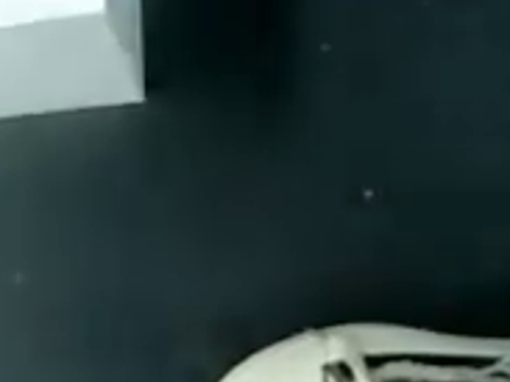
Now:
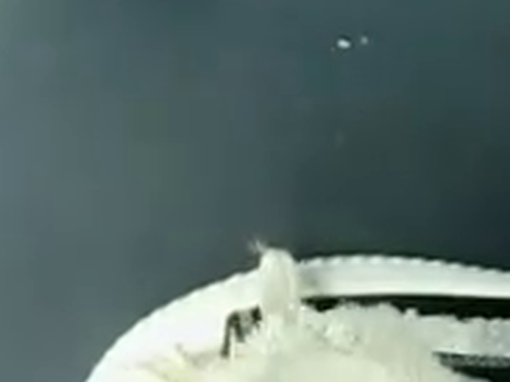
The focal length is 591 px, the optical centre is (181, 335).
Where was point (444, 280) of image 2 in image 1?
[428, 343]
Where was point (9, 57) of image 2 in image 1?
[134, 162]
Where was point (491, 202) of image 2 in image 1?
[452, 288]
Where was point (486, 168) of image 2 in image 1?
[451, 268]
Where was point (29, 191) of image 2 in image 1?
[154, 269]
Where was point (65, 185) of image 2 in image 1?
[184, 268]
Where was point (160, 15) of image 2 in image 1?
[256, 150]
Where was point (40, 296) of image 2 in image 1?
[162, 345]
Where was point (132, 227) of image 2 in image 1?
[234, 300]
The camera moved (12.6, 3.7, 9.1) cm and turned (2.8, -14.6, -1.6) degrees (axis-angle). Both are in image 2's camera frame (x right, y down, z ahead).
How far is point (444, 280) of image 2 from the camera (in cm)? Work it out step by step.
In image 1: (428, 343)
Lens distortion: too large to triangulate
Depth ≈ 17.4 cm
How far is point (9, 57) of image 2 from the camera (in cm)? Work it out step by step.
In image 1: (134, 162)
Lens distortion: too large to triangulate
Depth ≈ 21.6 cm
